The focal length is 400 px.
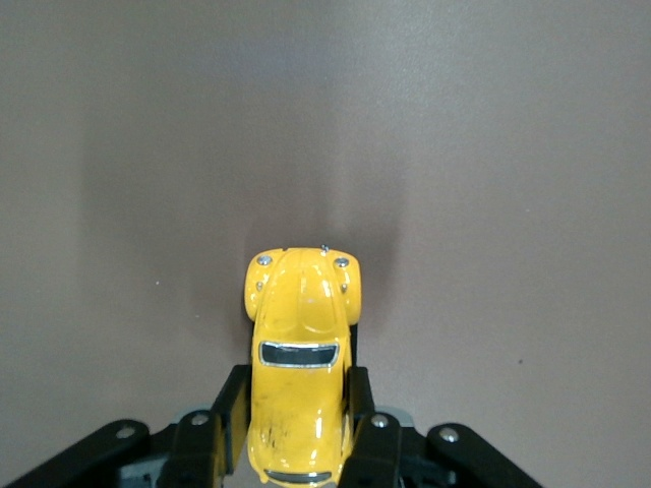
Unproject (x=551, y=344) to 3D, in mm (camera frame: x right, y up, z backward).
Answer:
(103, -45, -180)

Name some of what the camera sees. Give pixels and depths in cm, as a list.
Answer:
- yellow beetle car (301, 356): 14.0 cm

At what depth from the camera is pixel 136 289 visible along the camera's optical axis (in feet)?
0.563

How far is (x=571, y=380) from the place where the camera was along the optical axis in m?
0.181

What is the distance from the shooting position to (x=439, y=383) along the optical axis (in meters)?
0.179

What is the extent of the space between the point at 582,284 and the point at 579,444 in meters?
0.077

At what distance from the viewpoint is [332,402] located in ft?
0.461

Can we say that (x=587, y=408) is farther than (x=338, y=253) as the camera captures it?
Yes

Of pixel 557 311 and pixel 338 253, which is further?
pixel 557 311

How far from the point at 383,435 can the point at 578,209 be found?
0.136 m

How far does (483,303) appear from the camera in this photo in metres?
0.177

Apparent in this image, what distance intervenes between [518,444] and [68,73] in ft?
0.851

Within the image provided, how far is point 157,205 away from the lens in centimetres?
16.9

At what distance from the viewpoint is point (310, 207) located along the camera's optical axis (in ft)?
0.563

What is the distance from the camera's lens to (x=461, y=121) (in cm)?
17.1

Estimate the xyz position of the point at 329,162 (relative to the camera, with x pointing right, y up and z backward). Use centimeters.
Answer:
(0.0, 3.6, -17.0)

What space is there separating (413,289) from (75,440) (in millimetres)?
166
